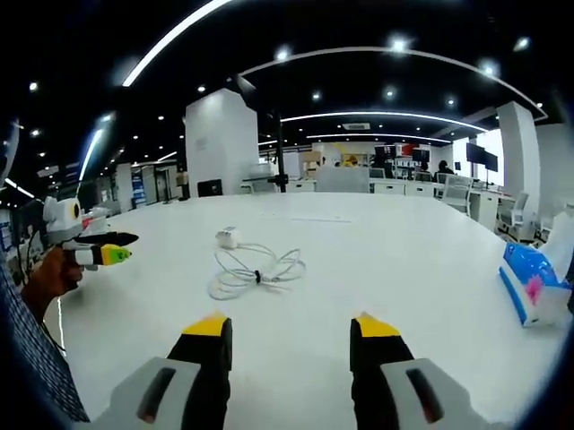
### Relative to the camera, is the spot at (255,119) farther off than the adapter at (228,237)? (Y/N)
Y

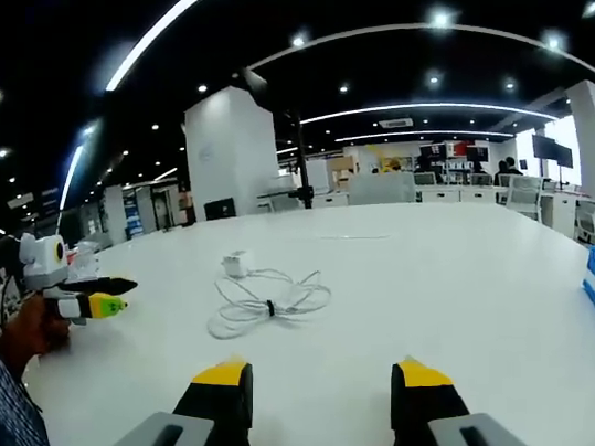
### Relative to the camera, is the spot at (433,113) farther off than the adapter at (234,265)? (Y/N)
Y

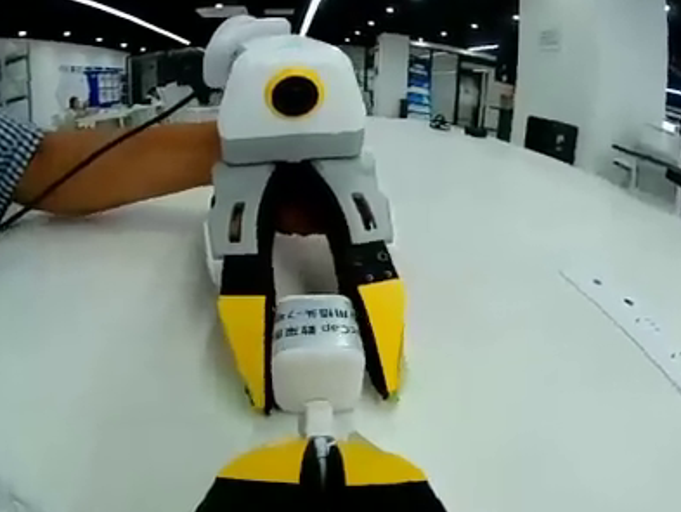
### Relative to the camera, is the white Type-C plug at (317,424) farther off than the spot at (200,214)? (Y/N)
N

